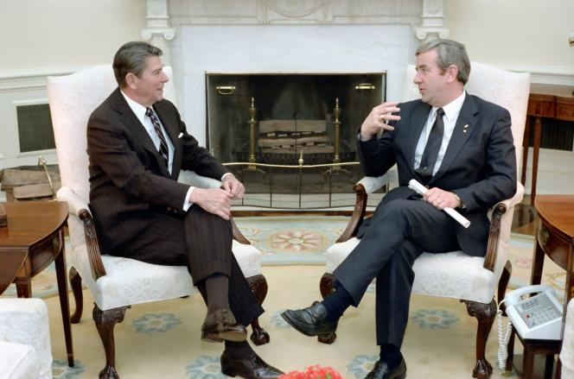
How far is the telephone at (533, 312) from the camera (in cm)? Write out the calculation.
Opposite edges: (505, 310), (563, 310)
Actual size parallel to the image plane ≈ 20.5 cm
Size in the image = 563 − 505 = 58 px
Focal length ≈ 770 px
Distance from the camera = focal length × actual size / size in the image = 770 × 20.5 / 58 = 272.2 cm
